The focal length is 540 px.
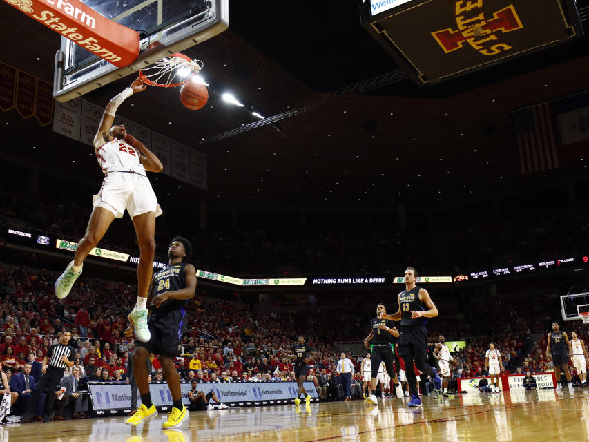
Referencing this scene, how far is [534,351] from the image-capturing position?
25251mm

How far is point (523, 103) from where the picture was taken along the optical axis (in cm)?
2021

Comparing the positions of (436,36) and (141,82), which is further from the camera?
(436,36)

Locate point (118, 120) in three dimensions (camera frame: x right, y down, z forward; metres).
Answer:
(-6.33, -3.61, 19.20)

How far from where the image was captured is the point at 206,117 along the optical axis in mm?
19918

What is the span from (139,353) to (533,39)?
1013cm

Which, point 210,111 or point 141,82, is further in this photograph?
point 210,111

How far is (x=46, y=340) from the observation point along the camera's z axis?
13502 millimetres

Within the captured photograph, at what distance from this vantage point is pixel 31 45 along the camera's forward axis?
51.0 feet

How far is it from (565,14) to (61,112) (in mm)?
14829

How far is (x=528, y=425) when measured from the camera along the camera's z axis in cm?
350

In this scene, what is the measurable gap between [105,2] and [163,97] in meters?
13.0

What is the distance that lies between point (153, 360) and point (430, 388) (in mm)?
10033

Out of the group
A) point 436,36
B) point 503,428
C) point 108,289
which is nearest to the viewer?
point 503,428

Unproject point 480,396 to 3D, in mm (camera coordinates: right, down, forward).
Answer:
(4250, 4006, 12314)

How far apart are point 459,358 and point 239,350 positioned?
10.7 m

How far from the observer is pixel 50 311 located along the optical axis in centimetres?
1729

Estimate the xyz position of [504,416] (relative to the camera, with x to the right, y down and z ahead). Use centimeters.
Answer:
(173, 161, 445)

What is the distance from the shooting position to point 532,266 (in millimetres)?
28328

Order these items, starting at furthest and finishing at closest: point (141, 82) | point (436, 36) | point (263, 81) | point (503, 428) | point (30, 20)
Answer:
point (263, 81)
point (30, 20)
point (436, 36)
point (141, 82)
point (503, 428)

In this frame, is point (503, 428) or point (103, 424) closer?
point (503, 428)

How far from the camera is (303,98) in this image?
19.3 m

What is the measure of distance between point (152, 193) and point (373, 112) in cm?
1671
